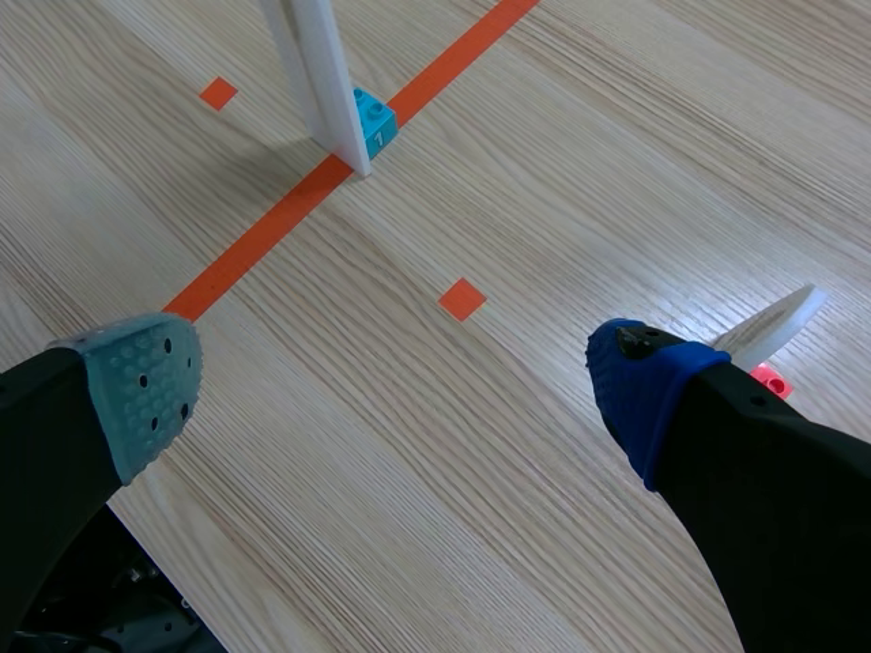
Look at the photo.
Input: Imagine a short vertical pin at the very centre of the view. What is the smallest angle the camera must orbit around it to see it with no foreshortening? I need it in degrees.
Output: 73
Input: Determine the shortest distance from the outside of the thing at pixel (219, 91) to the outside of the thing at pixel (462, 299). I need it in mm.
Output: 199
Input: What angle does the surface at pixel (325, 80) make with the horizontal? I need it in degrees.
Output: 88
